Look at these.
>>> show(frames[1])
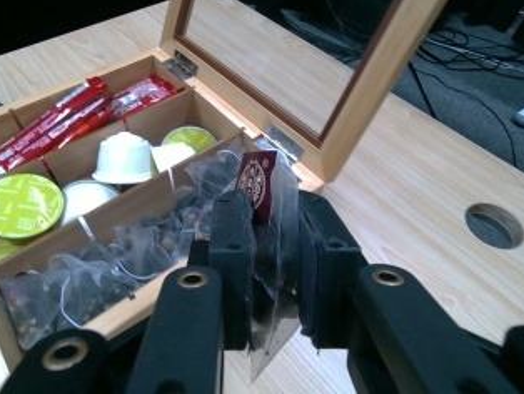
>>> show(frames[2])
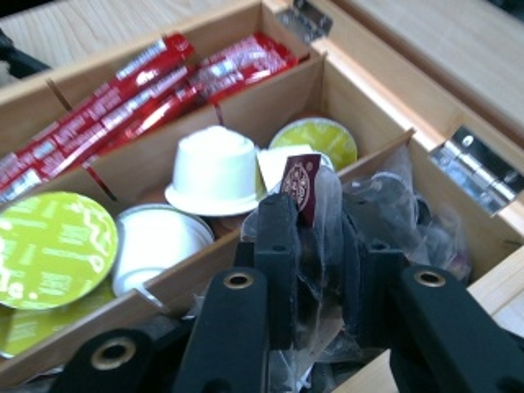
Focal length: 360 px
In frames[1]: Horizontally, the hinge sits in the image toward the left.
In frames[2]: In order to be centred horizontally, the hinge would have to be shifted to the left.
